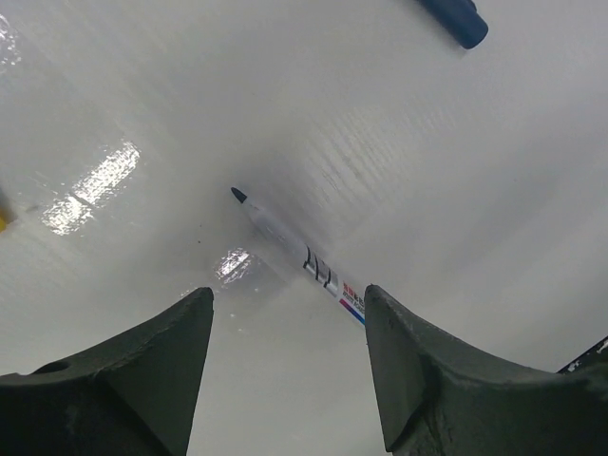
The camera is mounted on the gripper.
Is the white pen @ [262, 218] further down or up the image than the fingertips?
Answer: up
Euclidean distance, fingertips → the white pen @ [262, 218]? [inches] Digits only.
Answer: 1.3
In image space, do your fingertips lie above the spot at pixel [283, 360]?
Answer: yes
